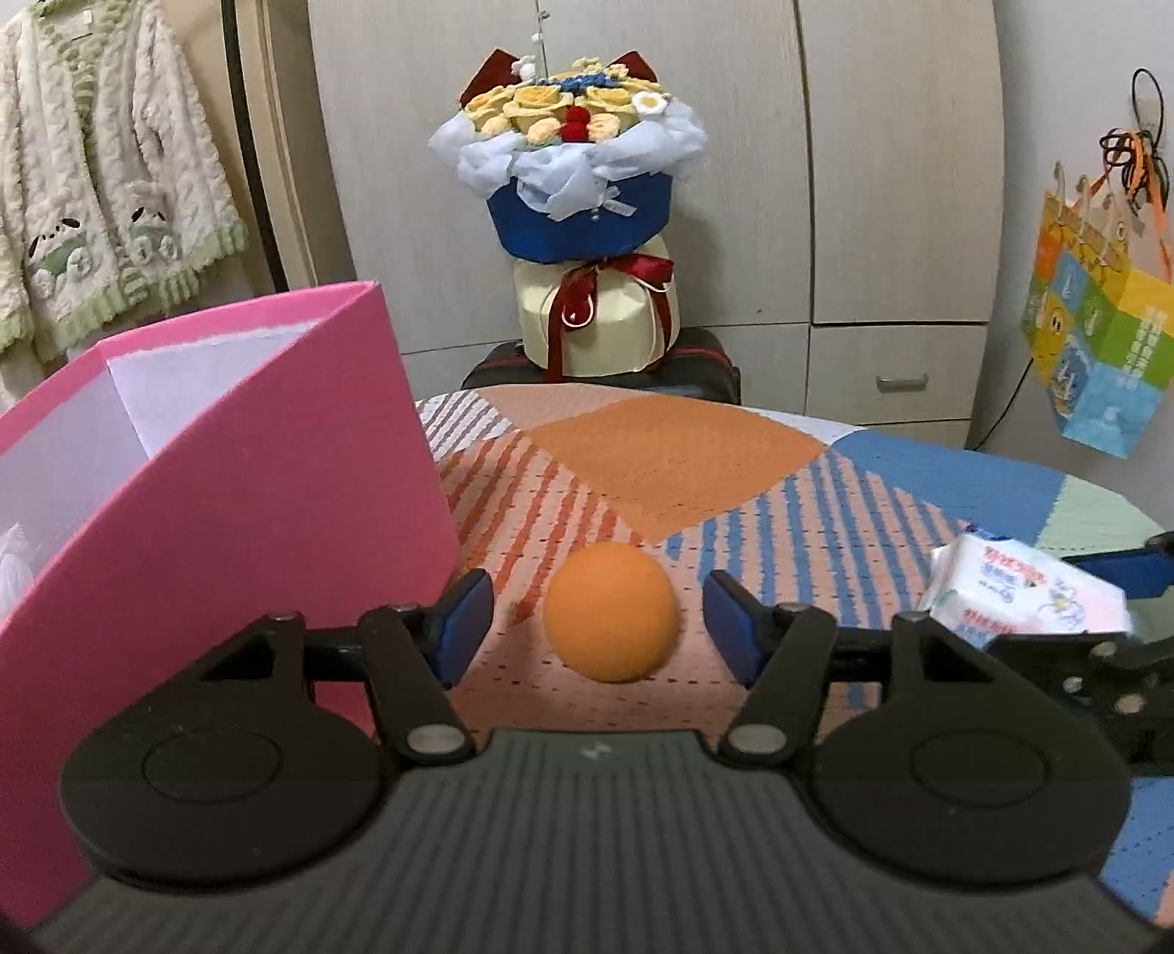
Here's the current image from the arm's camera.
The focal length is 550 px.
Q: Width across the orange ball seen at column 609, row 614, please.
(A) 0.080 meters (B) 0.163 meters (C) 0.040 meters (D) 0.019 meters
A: (C)
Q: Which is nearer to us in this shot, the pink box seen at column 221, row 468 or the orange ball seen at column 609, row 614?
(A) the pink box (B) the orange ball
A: (A)
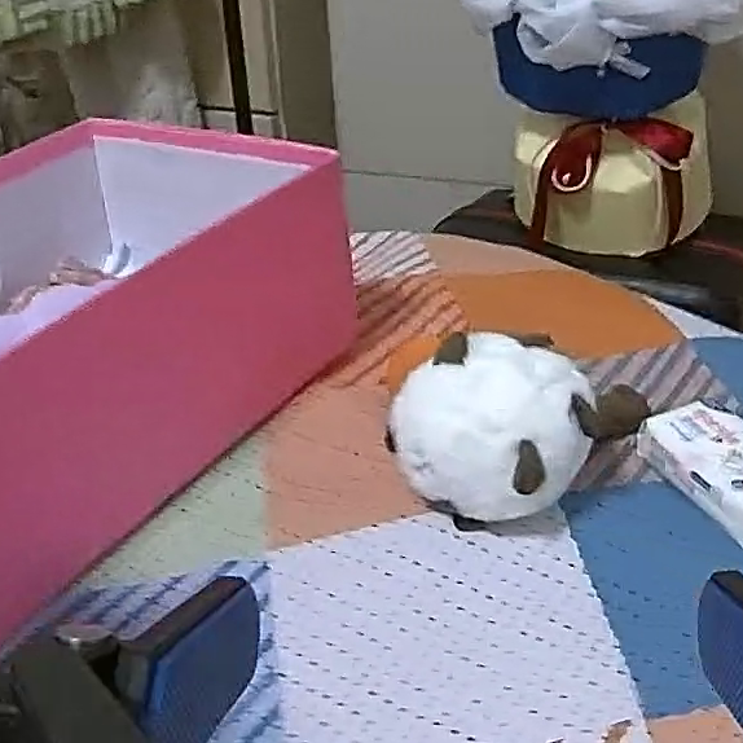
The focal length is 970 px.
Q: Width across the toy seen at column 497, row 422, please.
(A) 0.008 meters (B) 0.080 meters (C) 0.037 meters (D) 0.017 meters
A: (B)
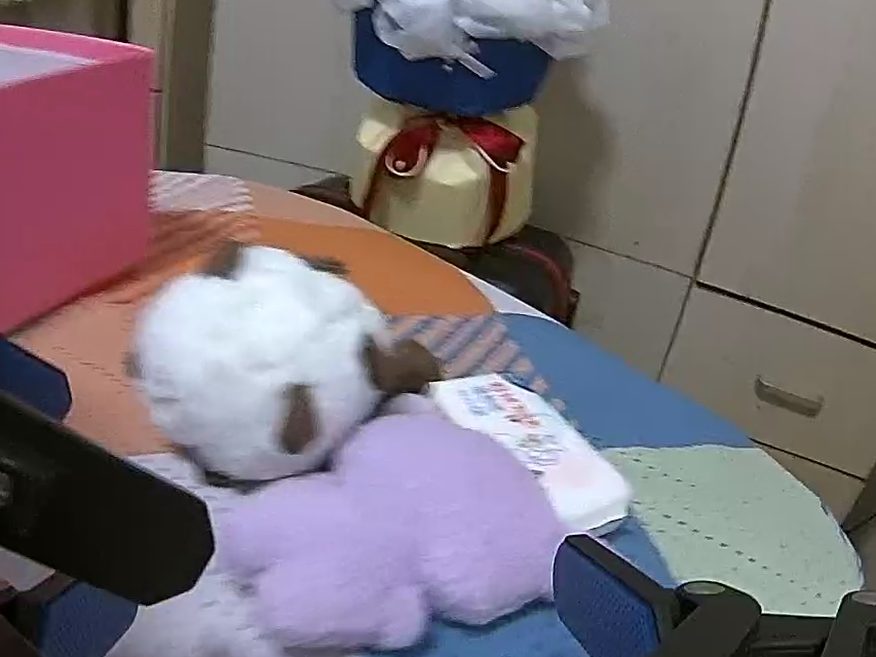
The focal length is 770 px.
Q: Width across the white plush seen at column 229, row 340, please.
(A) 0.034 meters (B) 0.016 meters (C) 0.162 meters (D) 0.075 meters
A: (D)
